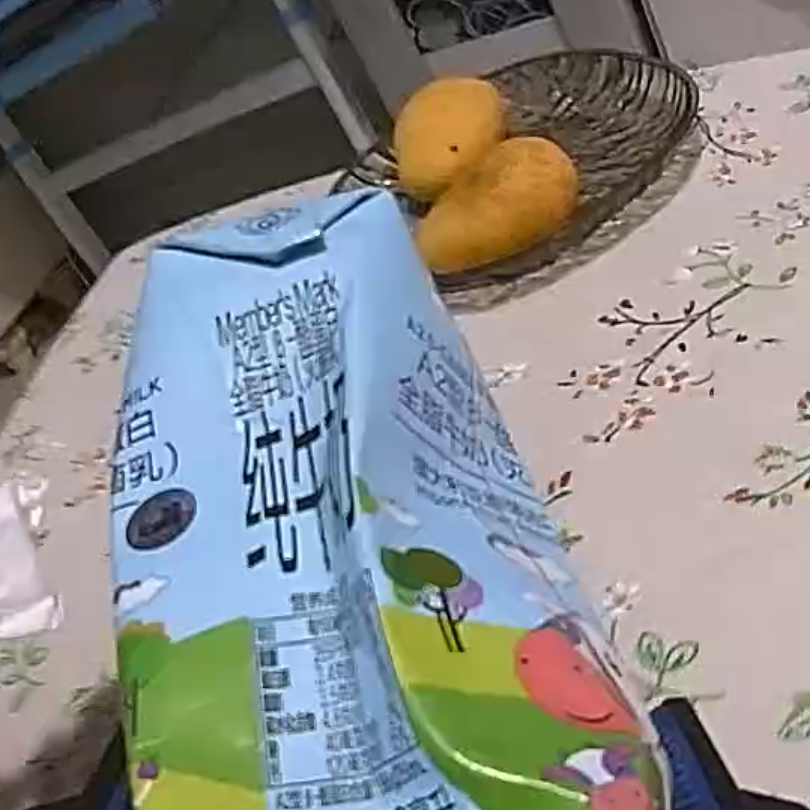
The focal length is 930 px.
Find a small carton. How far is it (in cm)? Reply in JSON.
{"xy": [397, 777], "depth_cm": 8.9}
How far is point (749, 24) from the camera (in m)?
0.958
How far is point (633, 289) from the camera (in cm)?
26.7
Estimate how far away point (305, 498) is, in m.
0.110
